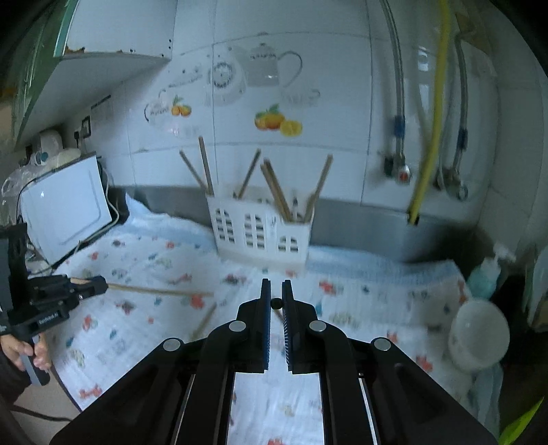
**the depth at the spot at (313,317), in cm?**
Around 9.1 centimeters.

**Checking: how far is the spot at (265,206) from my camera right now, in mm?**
Close to 339 millimeters.

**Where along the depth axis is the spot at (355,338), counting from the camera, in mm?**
Depth: 268 millimeters.

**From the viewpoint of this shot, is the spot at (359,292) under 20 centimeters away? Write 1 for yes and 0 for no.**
0

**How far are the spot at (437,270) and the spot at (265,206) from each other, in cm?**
35.6 centimeters or so.

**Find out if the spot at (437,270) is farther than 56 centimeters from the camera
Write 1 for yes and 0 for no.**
0

